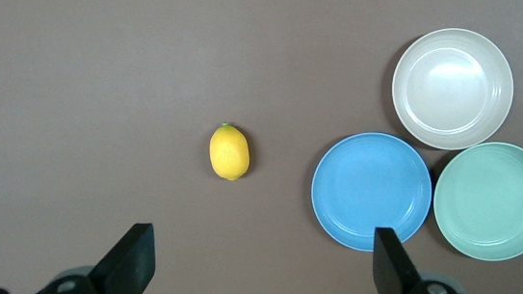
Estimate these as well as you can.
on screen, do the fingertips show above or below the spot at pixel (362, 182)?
In the camera image, the fingertips are below the spot at pixel (362, 182).
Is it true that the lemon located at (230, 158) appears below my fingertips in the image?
No.
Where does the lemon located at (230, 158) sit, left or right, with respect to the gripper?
Should be left.
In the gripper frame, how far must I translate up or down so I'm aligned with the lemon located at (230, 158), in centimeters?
Go 6.0 cm down.
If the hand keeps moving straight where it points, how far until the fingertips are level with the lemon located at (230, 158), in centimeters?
41.9 cm or so.
